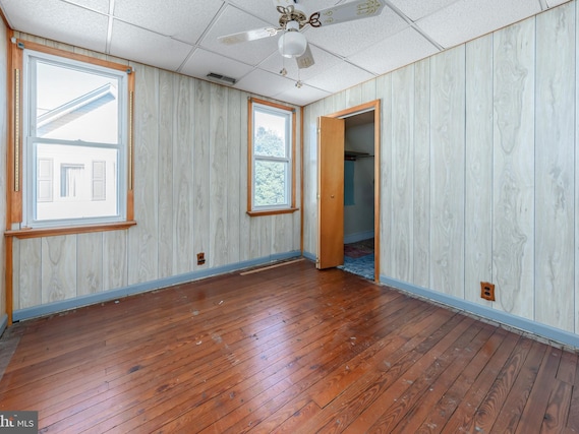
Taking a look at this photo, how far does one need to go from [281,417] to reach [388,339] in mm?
1081

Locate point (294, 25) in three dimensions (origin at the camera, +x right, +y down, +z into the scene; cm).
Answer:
(4, -125, 175)

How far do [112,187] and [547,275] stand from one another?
4.12 meters

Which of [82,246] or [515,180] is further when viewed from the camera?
[82,246]

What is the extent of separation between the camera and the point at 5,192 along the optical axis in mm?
2323

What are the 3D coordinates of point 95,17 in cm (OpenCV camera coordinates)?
(-156, -161, 219)

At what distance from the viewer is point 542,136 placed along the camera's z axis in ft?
6.89

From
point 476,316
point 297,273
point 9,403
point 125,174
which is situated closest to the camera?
point 9,403

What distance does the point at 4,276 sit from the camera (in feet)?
7.65

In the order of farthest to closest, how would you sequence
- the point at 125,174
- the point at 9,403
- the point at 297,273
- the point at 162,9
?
the point at 297,273 > the point at 125,174 > the point at 162,9 > the point at 9,403

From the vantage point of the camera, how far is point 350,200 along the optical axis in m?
5.84

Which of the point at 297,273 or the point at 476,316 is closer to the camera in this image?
the point at 476,316

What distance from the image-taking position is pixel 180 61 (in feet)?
9.61

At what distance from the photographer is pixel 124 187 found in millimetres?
2963

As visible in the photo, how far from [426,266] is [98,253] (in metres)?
3.48

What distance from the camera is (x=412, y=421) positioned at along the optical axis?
1362mm

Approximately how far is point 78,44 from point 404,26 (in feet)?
9.84

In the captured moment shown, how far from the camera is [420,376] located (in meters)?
1.68

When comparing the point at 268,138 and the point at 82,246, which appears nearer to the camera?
the point at 82,246

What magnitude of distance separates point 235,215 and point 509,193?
3082 mm

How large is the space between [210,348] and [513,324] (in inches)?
98.9

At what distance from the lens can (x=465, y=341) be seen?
2075mm

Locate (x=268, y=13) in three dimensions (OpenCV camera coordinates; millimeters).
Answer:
(-165, -1604, 2122)
